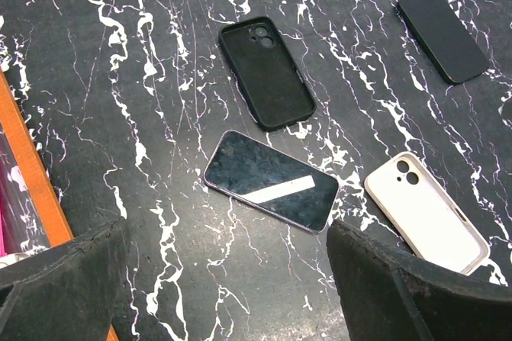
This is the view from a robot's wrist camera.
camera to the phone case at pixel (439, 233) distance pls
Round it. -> 0.38 meters
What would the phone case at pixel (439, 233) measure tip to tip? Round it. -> 0.15 meters
